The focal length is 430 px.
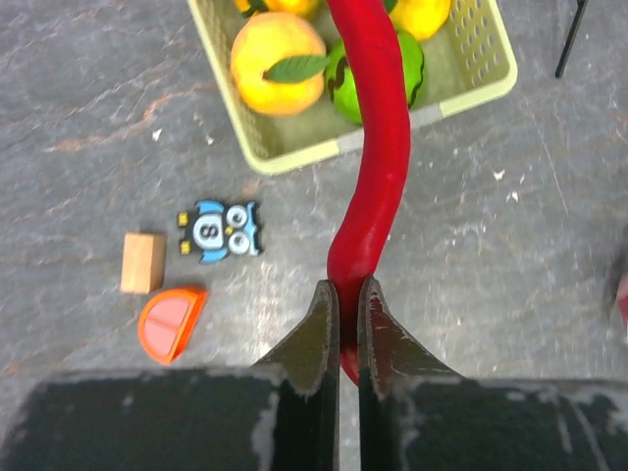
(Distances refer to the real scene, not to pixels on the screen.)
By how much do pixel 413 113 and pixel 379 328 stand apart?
9.29 inches

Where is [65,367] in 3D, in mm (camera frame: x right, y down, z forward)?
(-225, 120, 408)

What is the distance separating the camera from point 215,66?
12.08 inches

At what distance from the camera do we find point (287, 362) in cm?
8.0

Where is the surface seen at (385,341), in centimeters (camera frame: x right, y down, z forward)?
(1.5, 2.3, 8.9)

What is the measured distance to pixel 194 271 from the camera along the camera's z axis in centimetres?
39.8

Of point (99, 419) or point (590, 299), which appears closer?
point (99, 419)

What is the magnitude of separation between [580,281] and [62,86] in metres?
0.508

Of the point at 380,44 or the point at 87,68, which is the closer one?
the point at 380,44

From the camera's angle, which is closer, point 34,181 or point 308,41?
point 308,41

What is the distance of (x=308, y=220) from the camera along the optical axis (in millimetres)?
391

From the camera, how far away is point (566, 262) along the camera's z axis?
0.378 metres

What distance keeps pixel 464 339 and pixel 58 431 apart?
396 millimetres

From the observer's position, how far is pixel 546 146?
37.6 centimetres

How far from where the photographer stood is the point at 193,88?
39.3 cm

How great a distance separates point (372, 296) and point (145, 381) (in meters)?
0.090

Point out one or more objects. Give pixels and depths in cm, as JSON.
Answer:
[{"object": "long red chili pepper", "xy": [380, 147], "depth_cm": 13.2}, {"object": "green basket", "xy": [307, 158], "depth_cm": 30.5}]

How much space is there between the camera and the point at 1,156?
40.6 cm
